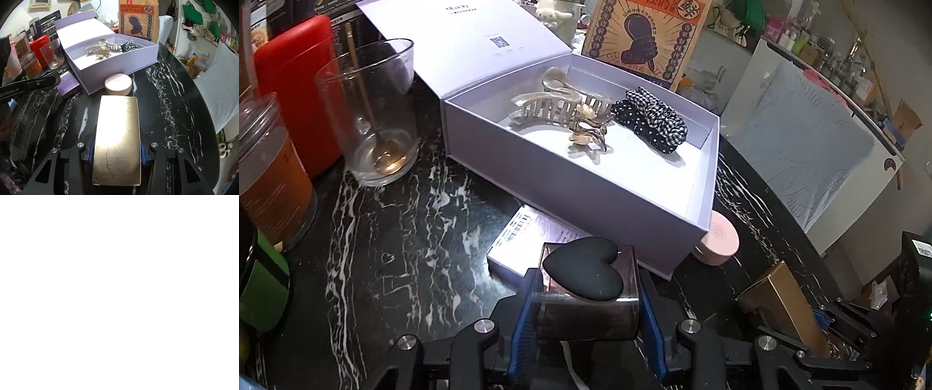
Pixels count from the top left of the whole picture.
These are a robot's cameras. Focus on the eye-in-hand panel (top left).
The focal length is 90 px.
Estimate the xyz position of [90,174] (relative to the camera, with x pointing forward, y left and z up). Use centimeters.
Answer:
(9.3, 3.7, -9.7)

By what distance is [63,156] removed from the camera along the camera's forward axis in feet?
0.208

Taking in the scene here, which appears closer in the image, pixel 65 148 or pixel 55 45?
pixel 65 148

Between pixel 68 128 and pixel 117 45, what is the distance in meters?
0.289

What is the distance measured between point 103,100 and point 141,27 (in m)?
0.332

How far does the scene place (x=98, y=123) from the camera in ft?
0.306

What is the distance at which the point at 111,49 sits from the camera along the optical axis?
0.293 m

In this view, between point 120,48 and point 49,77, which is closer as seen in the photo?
point 49,77

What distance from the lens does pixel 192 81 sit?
192 mm

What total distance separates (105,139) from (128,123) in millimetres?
28

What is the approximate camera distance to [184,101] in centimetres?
15.4

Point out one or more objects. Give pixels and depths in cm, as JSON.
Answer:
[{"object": "gold box", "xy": [117, 139], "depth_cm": 8.4}]

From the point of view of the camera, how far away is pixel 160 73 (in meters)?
0.211

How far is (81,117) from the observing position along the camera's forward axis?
0.149 meters

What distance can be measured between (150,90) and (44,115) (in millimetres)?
238

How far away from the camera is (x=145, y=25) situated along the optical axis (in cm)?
23.9

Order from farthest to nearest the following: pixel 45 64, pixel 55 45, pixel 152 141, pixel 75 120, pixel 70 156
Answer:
pixel 45 64
pixel 55 45
pixel 75 120
pixel 152 141
pixel 70 156

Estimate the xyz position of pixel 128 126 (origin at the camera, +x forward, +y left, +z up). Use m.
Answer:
(0.092, -0.011, -0.024)
